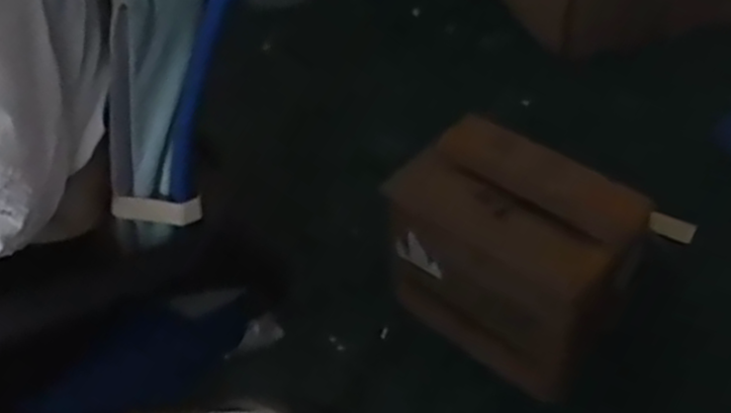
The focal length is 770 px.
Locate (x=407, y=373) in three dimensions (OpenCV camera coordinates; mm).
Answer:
(72, 283, 1317)

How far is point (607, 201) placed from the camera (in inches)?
47.36

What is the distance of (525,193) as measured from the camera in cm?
122.7

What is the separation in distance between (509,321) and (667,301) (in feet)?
1.229

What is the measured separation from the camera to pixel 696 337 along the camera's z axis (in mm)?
1392

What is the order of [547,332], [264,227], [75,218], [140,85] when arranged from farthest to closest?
[264,227] > [547,332] > [75,218] > [140,85]

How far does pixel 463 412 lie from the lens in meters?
1.273

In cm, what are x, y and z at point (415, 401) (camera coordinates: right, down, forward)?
(8.2, 32.3, 128.5)

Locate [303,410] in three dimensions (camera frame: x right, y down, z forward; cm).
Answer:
(-10.1, 33.4, 126.8)

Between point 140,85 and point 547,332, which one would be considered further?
point 547,332

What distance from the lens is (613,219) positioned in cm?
118.9

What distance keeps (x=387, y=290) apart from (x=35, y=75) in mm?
999

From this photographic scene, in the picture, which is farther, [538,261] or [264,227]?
[264,227]

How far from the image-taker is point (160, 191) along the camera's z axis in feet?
2.386

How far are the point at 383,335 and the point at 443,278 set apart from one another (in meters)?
0.214

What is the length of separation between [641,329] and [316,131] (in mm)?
1138

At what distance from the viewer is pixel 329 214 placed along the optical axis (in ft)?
5.193

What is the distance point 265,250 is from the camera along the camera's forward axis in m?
1.451

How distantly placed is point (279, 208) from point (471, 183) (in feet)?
1.269

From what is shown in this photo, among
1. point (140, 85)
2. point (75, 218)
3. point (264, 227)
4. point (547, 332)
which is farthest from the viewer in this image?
point (264, 227)

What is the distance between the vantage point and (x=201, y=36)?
68.1 cm

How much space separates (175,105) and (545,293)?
2.315 ft
